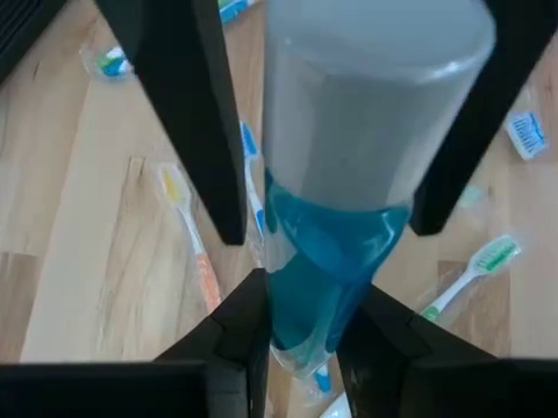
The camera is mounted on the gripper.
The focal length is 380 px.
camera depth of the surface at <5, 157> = 26.7cm
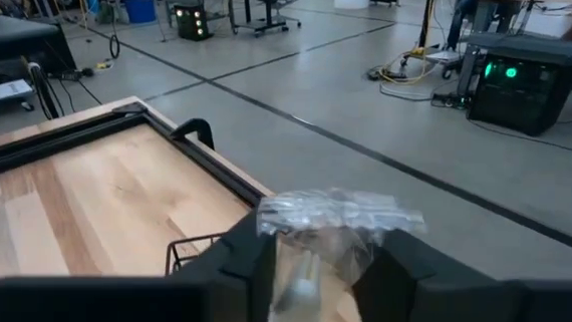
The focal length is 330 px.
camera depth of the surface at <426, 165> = 200.8cm
